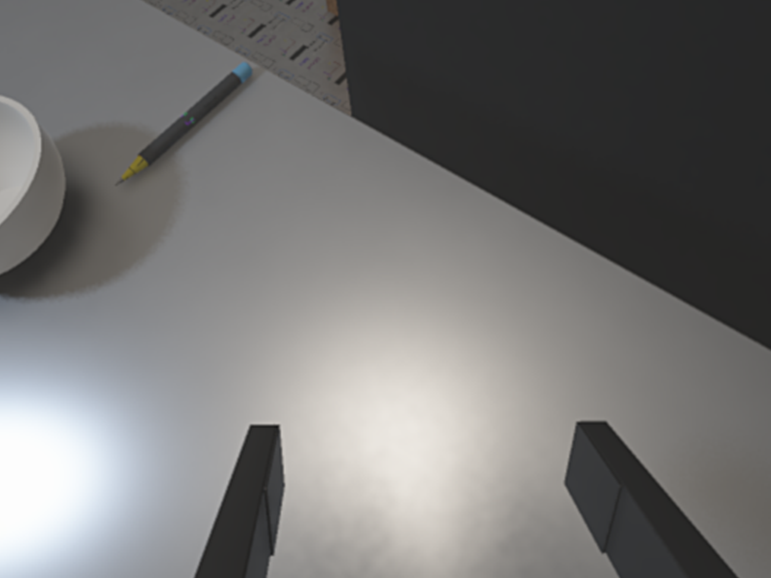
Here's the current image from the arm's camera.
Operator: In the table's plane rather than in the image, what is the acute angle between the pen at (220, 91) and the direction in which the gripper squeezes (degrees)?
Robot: 50
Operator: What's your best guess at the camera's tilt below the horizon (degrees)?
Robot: 67
